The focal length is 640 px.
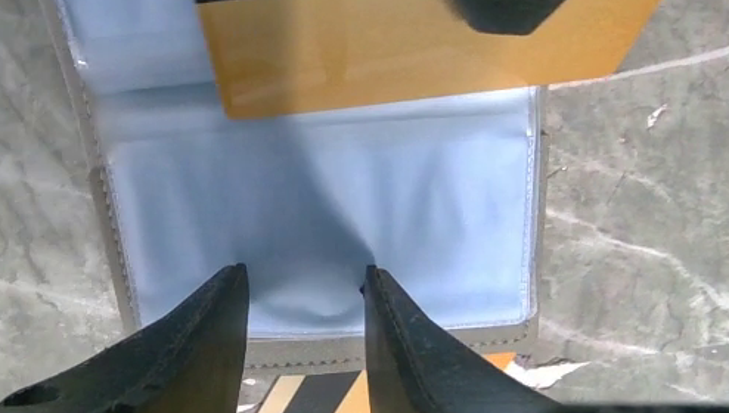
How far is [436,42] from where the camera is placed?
0.119 metres

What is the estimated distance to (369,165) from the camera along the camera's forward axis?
14.3 centimetres

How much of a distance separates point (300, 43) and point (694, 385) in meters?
0.153

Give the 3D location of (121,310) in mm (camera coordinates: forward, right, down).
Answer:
(156, -61, 26)

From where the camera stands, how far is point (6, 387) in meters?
0.160

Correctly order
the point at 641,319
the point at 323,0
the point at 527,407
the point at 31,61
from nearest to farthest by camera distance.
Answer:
the point at 527,407 → the point at 323,0 → the point at 31,61 → the point at 641,319

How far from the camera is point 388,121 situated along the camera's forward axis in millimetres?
139

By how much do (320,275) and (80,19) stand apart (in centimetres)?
7.6

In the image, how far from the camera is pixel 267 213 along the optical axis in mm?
145

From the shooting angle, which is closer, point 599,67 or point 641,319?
point 599,67

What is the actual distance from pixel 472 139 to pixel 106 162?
0.270 ft

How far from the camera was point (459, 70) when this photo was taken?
126 mm

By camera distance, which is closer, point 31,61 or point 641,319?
point 31,61

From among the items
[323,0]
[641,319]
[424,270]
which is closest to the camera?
[323,0]

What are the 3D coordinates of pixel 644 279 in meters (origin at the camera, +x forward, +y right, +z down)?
(0.171, 0.073, 0.019)

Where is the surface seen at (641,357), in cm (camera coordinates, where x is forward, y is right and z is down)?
(18.1, 7.7, 4.2)

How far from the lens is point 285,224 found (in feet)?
0.481

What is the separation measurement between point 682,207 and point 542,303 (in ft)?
0.139

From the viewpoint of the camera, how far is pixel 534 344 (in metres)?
0.175

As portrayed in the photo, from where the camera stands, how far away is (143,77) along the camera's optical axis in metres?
0.131

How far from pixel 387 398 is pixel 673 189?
105 millimetres

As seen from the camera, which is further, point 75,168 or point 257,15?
point 75,168

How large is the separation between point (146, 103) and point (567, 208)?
0.103 metres
